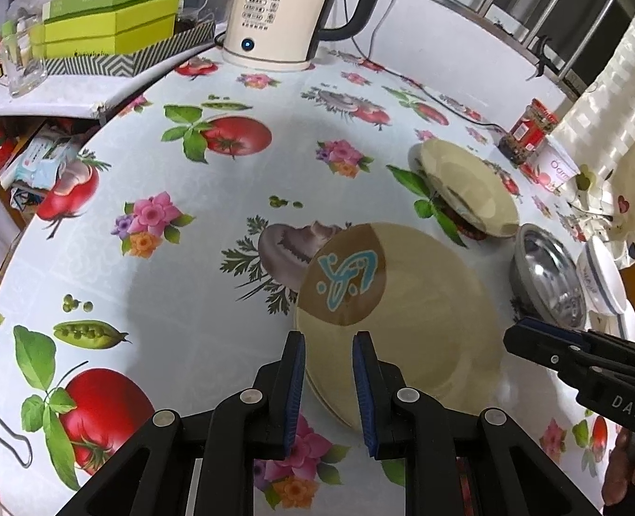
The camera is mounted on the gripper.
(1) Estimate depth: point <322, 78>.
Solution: 14.8in
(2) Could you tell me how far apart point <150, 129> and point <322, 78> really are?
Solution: 10.6in
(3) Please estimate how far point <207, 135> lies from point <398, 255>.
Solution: 7.7in
